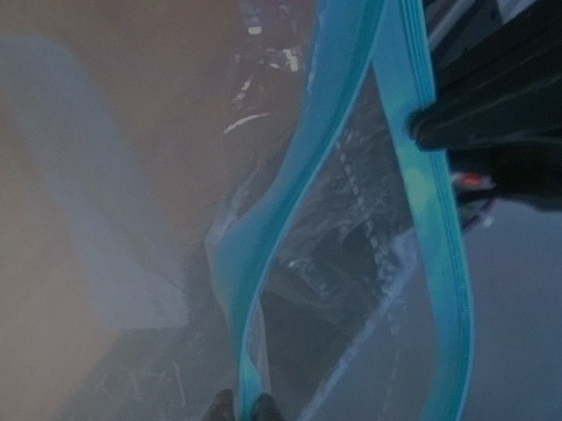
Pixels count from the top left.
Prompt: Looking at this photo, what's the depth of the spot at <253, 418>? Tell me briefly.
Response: 12.5cm from the camera.

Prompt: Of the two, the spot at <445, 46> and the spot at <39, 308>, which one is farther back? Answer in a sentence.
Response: My answer is the spot at <445, 46>.

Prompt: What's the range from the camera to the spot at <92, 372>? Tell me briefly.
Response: Depth: 41.0cm.

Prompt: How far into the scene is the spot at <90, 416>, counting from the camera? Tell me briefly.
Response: Around 40.4cm.

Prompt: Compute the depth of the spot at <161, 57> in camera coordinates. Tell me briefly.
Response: 40.8cm from the camera.

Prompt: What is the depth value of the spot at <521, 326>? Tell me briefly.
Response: Looks like 76.2cm.

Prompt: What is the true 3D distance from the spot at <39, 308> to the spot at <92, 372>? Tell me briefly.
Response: Roughly 4.7cm in a straight line.

